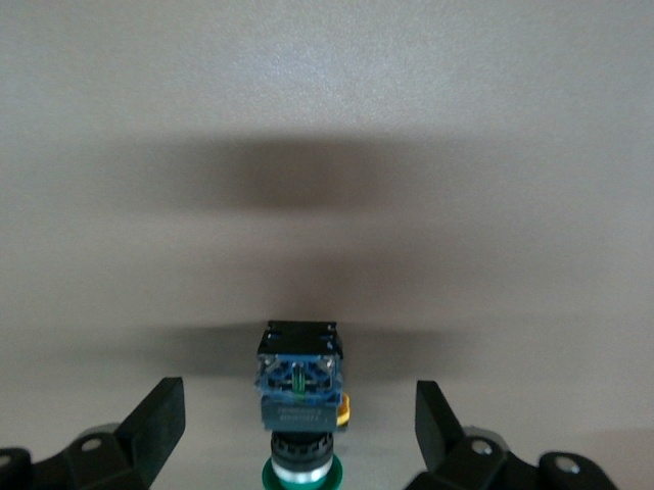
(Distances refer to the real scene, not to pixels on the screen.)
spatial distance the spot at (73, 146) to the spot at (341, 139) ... 11.0cm
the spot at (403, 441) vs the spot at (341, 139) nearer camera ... the spot at (341, 139)
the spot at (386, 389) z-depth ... 19.5cm
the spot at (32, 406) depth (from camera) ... 20.1cm
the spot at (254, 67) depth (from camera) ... 15.1cm
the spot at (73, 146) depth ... 16.1cm
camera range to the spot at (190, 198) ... 16.7cm
